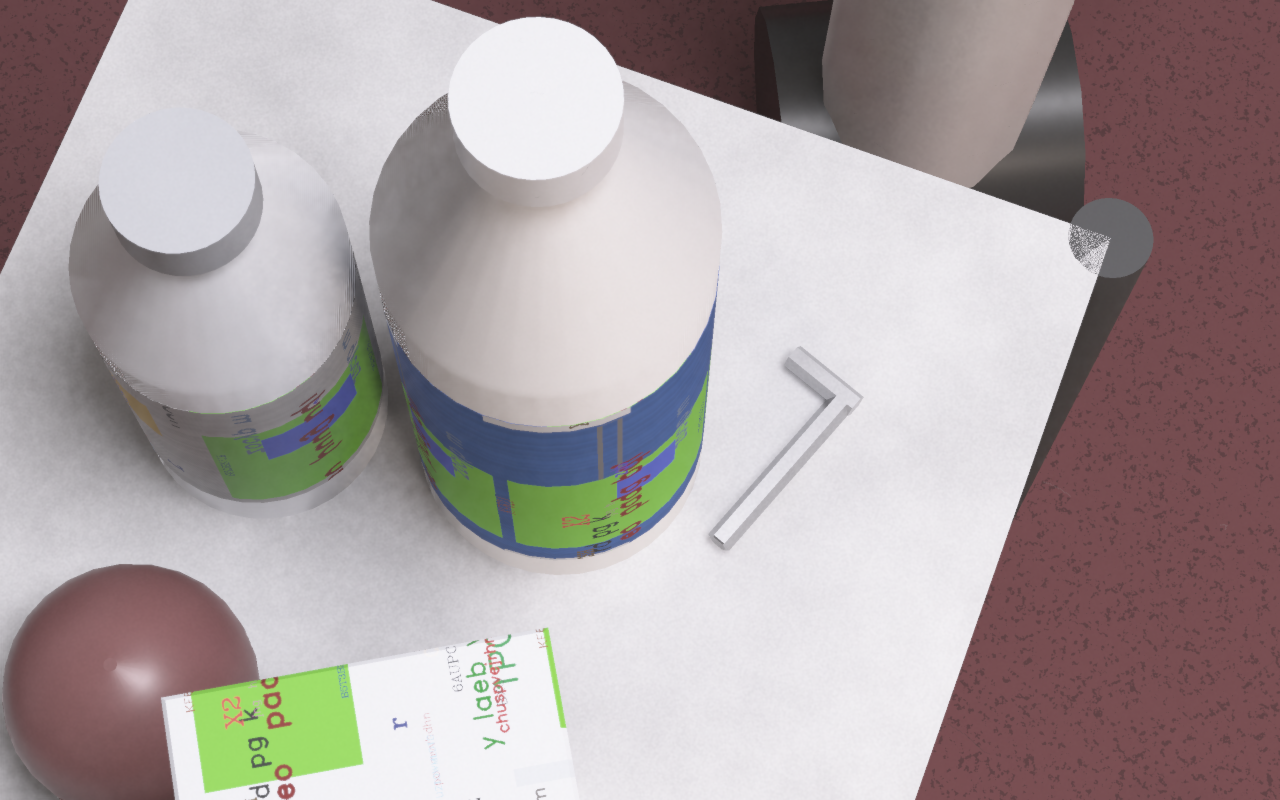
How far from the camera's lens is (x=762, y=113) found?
1126mm

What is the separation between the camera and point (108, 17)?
1.25 metres

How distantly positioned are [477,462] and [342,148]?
140mm

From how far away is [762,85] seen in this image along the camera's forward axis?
1.11 meters

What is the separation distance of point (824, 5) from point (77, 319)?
458 mm

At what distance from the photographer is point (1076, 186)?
1.07m

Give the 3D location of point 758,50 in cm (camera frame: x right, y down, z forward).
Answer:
(4.6, -13.5, 111.5)

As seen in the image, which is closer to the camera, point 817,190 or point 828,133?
point 817,190

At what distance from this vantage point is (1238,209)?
48.16 inches

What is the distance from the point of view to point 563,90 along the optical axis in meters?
0.49

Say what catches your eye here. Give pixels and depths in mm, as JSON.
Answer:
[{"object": "ball", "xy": [115, 677], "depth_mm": 616}, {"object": "hex key", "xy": [794, 449], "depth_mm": 685}]

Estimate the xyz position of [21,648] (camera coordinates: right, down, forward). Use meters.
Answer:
(-0.135, 0.054, 0.629)

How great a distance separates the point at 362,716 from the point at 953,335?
0.24 m

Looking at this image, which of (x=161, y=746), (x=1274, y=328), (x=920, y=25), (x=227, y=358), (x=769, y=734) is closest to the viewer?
(x=227, y=358)

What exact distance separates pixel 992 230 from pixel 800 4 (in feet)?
1.31

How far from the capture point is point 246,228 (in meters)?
0.56

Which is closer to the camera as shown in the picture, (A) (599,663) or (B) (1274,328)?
(A) (599,663)

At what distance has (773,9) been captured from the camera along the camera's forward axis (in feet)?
3.57
